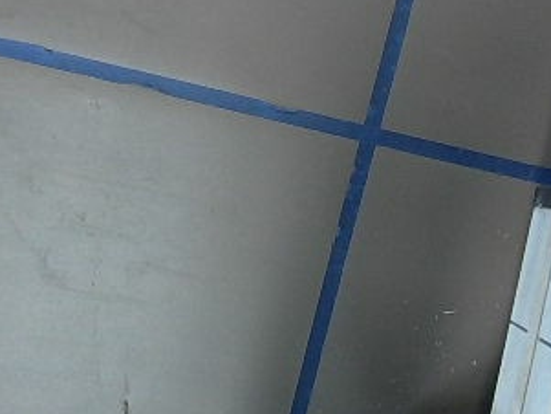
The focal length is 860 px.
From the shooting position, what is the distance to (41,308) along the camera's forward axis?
499 millimetres

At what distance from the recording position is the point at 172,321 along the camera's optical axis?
50.4 cm

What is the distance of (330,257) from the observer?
0.503m

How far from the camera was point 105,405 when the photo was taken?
508mm

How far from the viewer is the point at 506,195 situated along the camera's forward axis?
503 millimetres

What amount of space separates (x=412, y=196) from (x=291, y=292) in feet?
0.295

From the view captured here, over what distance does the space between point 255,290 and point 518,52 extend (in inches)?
8.05

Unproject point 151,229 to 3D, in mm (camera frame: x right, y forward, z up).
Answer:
(-72, 497, -13)

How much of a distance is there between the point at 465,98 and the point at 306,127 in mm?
93

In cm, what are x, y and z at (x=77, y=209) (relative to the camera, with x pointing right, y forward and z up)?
(-11.4, 49.3, -0.2)

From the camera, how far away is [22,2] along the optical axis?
0.478 m

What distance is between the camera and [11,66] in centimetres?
48.2

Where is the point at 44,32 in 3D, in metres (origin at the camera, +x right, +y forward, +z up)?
(-0.129, 0.480, 0.098)

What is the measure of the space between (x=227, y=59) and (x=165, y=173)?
7.4 centimetres

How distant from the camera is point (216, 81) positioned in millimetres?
488

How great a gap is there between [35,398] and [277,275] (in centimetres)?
16.2

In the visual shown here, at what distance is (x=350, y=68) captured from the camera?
0.490 meters

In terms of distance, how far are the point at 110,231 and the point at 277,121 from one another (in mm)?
115
